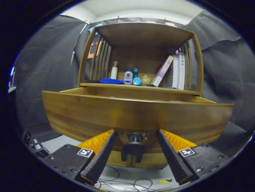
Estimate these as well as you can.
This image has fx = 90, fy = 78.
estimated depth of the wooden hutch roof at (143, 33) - 38.8 cm.
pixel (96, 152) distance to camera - 7.4 cm.
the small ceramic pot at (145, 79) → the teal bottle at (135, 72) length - 9.9 cm.
